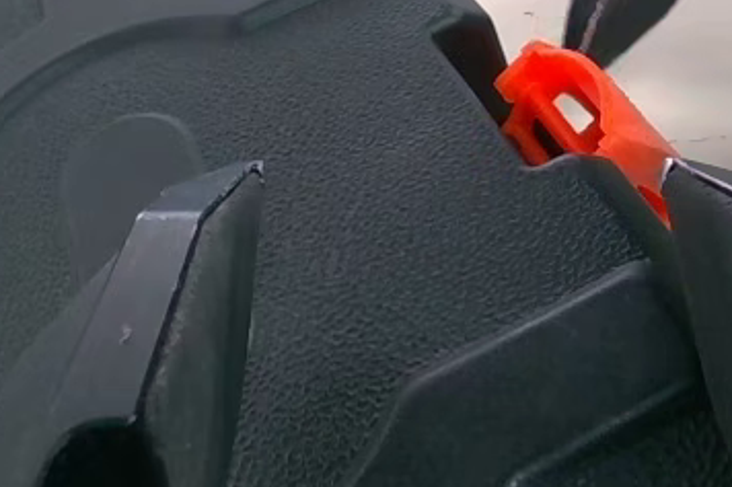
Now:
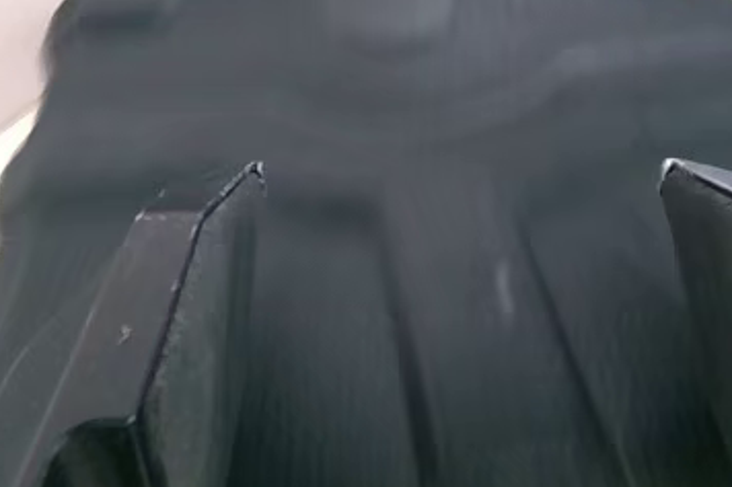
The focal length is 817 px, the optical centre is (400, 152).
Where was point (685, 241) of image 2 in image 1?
on the gripper
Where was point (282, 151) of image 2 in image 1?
out of view
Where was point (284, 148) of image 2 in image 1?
out of view
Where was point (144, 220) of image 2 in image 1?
on the gripper
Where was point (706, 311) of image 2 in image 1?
on the gripper
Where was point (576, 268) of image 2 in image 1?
out of view
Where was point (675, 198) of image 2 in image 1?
on the gripper
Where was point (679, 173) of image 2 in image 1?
on the gripper
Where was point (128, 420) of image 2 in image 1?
on the gripper
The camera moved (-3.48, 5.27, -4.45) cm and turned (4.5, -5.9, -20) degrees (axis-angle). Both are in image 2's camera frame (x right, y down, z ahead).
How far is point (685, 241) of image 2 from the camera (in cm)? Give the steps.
Match in image 1: it moves with the camera, so can't triangulate
Depth ~ 9.4 cm
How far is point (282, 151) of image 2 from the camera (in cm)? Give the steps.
Match in image 1: out of view, so can't triangulate
Depth ~ 12.7 cm
